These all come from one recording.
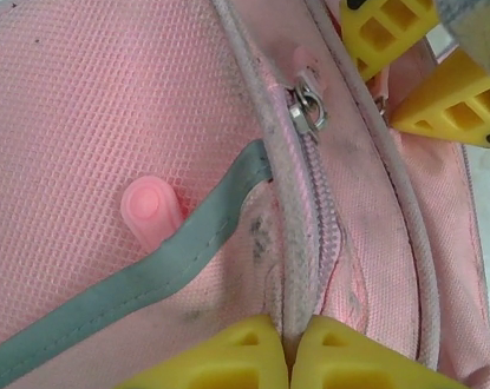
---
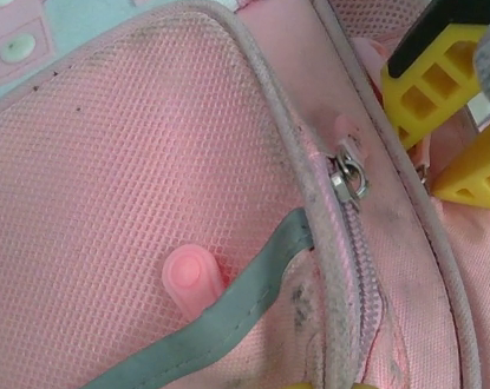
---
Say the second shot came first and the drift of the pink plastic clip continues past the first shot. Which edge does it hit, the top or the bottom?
the top
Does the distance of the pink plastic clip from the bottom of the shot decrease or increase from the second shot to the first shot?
increase
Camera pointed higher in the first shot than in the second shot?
no
